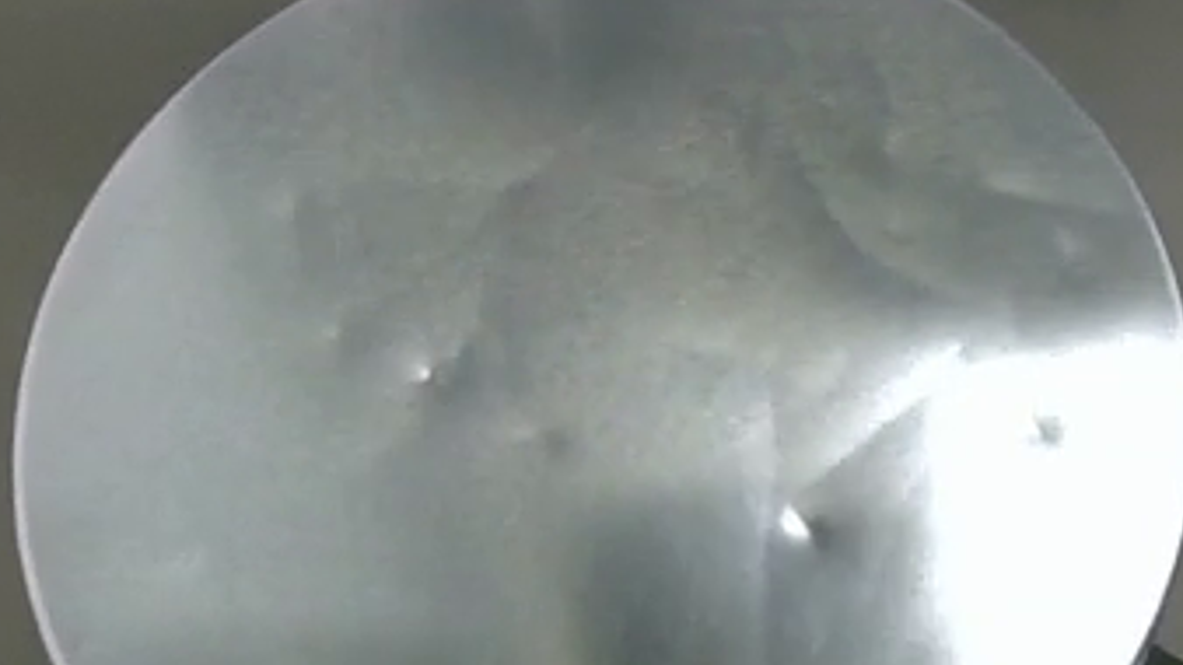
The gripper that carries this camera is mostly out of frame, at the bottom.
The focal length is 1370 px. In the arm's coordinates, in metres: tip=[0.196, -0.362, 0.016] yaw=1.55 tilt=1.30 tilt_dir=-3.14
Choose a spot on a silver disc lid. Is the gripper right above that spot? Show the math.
Silver disc lid: at (603, 407)
Where the gripper would land: (642, 636)
Gap right in the picture ≈ 0.003 m
Gap up in the picture ≈ -0.004 m
Picture right, in the arm's axes = (cos(yaw), sin(yaw)) = (cos(1.55), sin(1.55)) = (0.021, 1.000)
Picture up, in the arm's axes = (-sin(yaw), cos(yaw)) = (-1.000, 0.021)
Move = gap right × picture right + gap up × picture up = 0.003 × (0.021, 1.000) + (-0.004) × (-1.000, 0.021) = (0.004, 0.003) m
New position = tip + move = (0.196, -0.362) + (0.004, 0.003) = (0.200, -0.359) m
Distance to move = √(0.004² + 0.003²) = 0.005 m
Lined up (within 0.02 m)? 0.005 < 0.02, so yes
